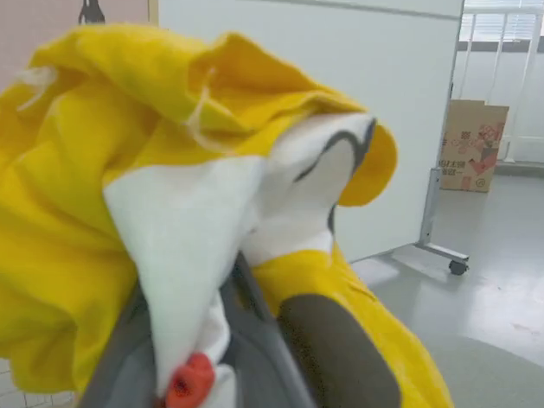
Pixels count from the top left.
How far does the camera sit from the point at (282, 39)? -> 3.7 ft
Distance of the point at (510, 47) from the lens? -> 10.8 ft
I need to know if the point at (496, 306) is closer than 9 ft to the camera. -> yes
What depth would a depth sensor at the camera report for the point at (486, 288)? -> 5.7 ft
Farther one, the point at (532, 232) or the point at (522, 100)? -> the point at (522, 100)
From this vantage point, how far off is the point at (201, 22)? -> 3.2 ft
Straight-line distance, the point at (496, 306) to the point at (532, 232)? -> 2.8 ft
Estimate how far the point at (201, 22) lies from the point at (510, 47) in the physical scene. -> 9.8 ft
